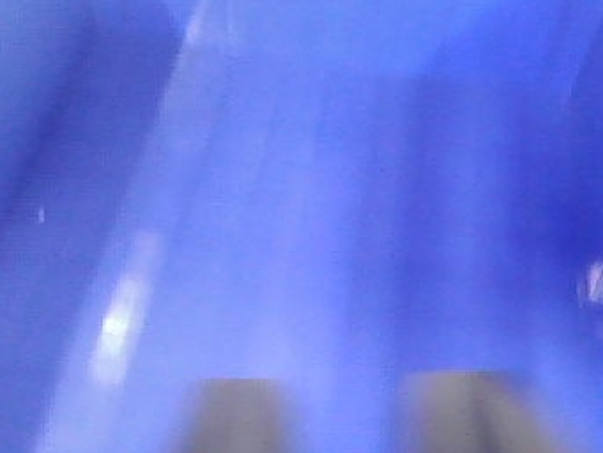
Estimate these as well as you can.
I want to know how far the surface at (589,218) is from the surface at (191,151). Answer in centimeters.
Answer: 23.3 centimeters
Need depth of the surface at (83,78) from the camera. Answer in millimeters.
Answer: 549 millimeters
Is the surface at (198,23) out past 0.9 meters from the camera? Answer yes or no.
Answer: no
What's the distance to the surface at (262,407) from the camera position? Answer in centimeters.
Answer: 10.1 centimeters
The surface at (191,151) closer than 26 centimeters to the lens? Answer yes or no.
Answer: no
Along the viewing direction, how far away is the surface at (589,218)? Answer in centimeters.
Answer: 48.5 centimeters
